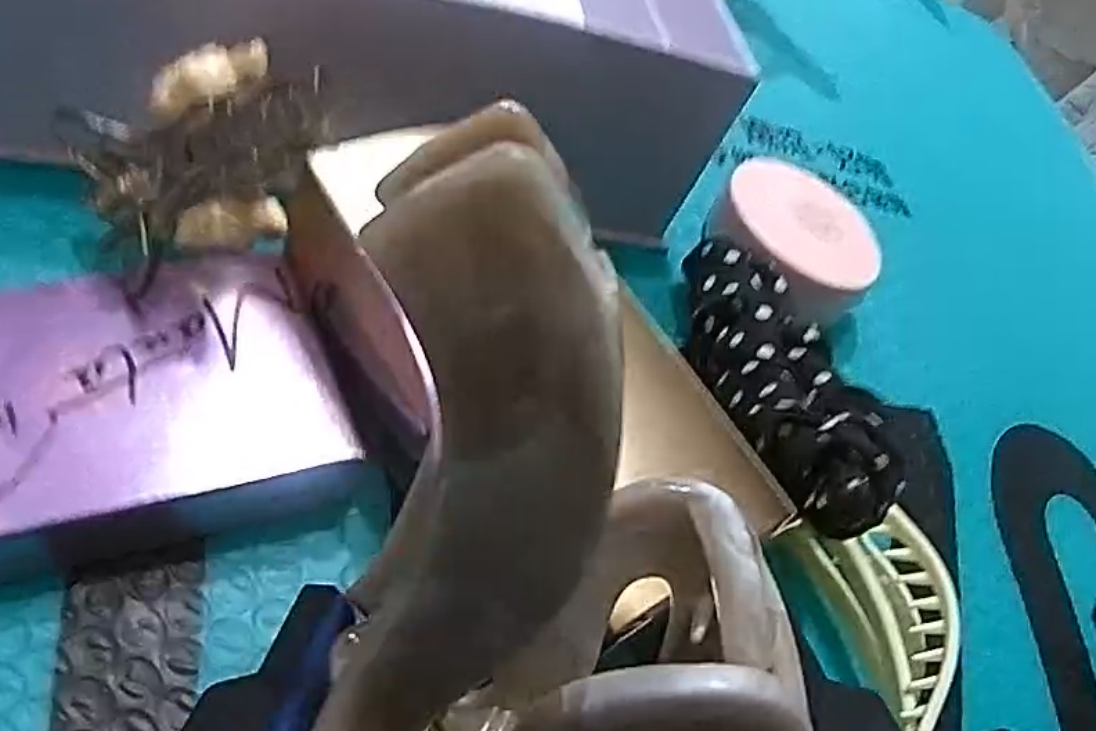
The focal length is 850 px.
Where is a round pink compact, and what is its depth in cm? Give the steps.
Location: (771, 208)
Edges: (733, 174), (863, 296)
Span in pixels = sqrt((863 - 733)^2 + (296 - 174)^2) = 178 px
True span: about 4.8 cm
Distance = focal length * true span / span in pixels = 850 * 4.8 / 178 = 22.9 cm
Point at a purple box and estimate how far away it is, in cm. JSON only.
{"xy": [40, 427], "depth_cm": 12.1}
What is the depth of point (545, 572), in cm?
7.1
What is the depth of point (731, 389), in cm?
15.9
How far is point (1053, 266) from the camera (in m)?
0.322
